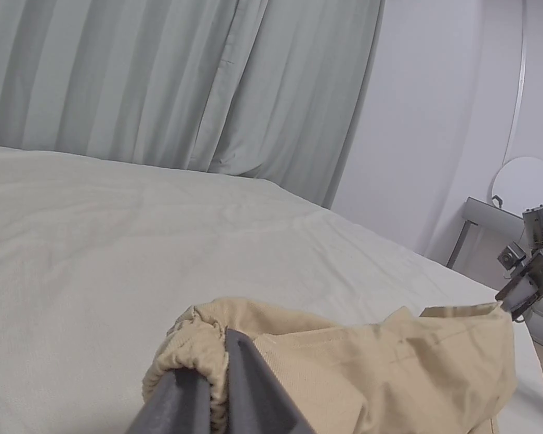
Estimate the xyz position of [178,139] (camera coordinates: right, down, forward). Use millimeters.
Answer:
(-440, -374, 1205)

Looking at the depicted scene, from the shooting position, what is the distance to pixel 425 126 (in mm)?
1945

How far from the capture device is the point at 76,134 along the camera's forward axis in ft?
2.73

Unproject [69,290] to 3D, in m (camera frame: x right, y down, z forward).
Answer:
(-0.234, 0.094, 0.259)

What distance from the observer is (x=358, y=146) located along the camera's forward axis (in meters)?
2.16

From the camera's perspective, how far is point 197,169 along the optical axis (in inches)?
51.96

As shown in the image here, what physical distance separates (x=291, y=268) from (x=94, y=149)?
0.90 meters

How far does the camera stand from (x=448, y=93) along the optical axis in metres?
1.83

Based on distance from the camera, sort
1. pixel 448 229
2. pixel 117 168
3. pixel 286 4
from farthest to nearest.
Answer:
pixel 448 229, pixel 286 4, pixel 117 168

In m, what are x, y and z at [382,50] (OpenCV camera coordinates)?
(0.976, -1.339, 1.973)

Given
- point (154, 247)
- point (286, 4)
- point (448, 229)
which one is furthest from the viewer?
point (448, 229)

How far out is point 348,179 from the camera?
2225 millimetres

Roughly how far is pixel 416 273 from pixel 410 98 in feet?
5.57

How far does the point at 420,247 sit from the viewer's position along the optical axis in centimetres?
217.5

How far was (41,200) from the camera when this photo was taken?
417mm

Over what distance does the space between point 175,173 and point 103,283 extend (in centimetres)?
87.0

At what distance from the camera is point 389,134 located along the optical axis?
2051 mm

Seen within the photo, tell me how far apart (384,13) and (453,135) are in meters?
1.16

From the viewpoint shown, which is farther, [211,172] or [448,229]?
[448,229]

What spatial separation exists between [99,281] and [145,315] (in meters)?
0.08

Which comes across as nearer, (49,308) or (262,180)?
(49,308)

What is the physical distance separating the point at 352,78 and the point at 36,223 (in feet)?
7.06

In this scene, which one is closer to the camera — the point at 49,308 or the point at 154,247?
the point at 49,308
